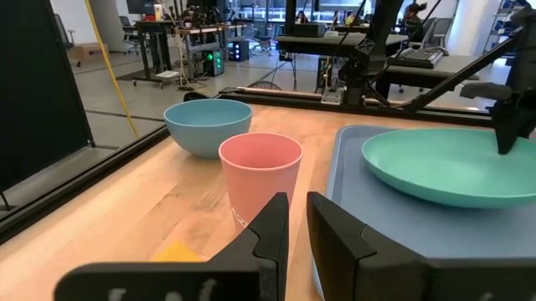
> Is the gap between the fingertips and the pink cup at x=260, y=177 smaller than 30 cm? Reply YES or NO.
YES.
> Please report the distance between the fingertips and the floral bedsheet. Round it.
Not visible.
